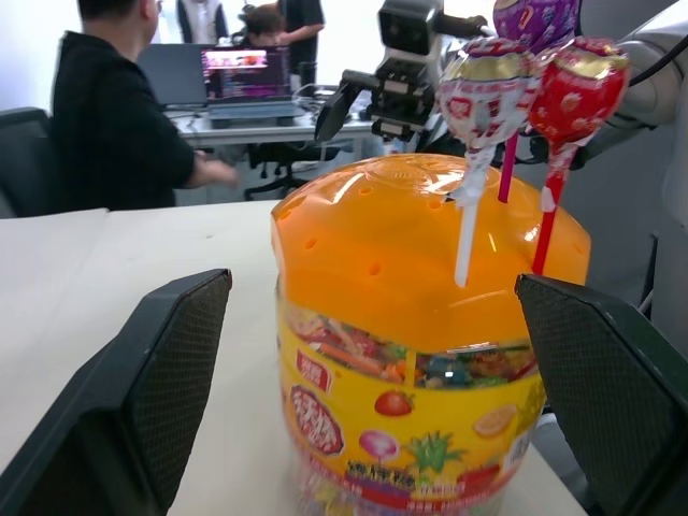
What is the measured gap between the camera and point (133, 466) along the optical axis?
0.197ft

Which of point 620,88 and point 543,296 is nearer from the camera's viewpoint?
point 543,296

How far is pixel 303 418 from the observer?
7.79 inches

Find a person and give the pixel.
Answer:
(109,117)

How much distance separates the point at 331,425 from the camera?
18.4 centimetres

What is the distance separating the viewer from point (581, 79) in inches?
5.15

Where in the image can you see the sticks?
(471,232)

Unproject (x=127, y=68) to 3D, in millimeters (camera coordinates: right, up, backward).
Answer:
(-471, 416, -910)

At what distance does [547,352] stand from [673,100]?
351mm

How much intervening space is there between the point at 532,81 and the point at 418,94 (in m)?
0.26

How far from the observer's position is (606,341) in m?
0.07

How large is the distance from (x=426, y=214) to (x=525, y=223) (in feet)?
0.13

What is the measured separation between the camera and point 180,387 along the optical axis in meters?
0.07

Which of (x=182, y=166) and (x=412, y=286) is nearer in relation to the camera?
(x=412, y=286)

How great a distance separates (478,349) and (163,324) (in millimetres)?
114

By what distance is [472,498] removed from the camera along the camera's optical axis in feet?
0.62

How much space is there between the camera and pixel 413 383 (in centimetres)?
15.8

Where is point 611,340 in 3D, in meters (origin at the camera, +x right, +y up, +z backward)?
(0.043, -0.013, -0.067)

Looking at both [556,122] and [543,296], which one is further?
[556,122]
